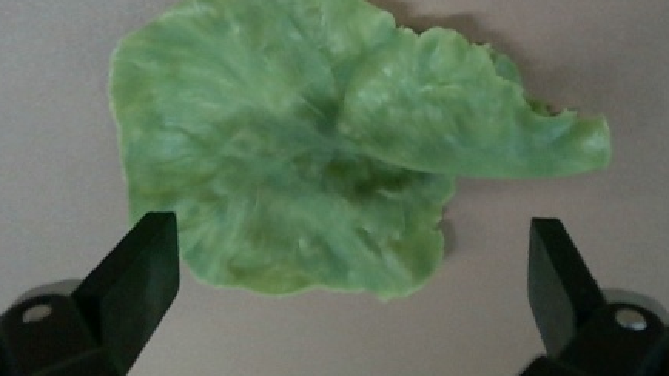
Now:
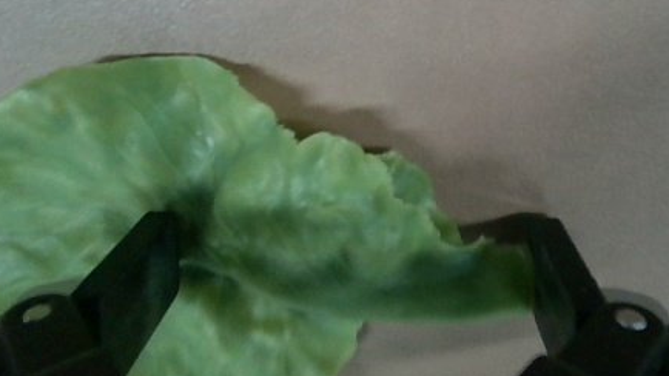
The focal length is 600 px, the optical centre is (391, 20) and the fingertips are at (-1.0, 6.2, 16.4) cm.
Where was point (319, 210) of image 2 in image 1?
[437, 91]
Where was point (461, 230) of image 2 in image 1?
[547, 105]
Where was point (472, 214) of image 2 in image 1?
[554, 92]
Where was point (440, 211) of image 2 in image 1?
[527, 92]
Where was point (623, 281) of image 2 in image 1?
out of view
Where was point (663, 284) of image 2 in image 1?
out of view
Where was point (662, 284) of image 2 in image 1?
out of view
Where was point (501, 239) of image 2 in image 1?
[583, 111]
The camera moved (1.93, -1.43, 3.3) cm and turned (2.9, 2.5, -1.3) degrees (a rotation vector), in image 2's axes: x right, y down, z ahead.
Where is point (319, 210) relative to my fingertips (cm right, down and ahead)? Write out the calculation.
Match in image 1: (437, 91)
Lens distortion: small
Without the rotation = (437, 91) rotated by (-2.9, -2.5, 1.3) degrees = (409, 123)
Shift in x = 409 - 319 = 90 px
Pixels from centre = 409 - 391 = 18 px
Depth = (focal length * move right - pixels from centre * move ahead) / shift = (600 * 1.93 - 18 * 3.3) / 90 = (1158 - 59.4) / 90 = 1098.6 / 90 = 12.2 cm
Right of the camera = (x - centre x) * depth / focal length = (319 - 391) * 12.2 / 600 = -1.5 cm
Down from the camera = (y - centre y) * depth / focal length = (210 - 20) * 12.2 / 600 = 3.9 cm
Offset = (right, down, depth) - fingertips = (-1.5, 3.9, 12.2) - (-1.0, 6.2, 16.4) = (-0.5, -2.3, -4.2) cm
Would the fingertips close on that exact spot? no
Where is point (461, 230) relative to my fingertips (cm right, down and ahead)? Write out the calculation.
Match in image 1: (547, 105)
Lens distortion: small
Without the rotation = (547, 105) rotated by (-2.9, -2.5, 1.3) degrees = (518, 138)
Shift in y = 138 - 230 = -92 px
Pixels from centre = 138 - 20 = 118 px
Depth = (focal length * move down - pixels from centre * move ahead) / shift = (600 * (-1.43) - 118 * 3.3) / (-92) = (-858 - 389.4) / (-92) = -1247.4 / (-92) = 13.6 cm
Right of the camera = (x - centre x) * depth / focal length = (461 - 391) * 13.6 / 600 = 1.6 cm
Down from the camera = (y - centre y) * depth / focal length = (230 - 20) * 13.6 / 600 = 4.8 cm
Offset = (right, down, depth) - fingertips = (1.6, 4.8, 13.6) - (-1.0, 6.2, 16.4) = (2.6, -1.4, -2.8) cm
Would the fingertips close on that exact spot? maybe
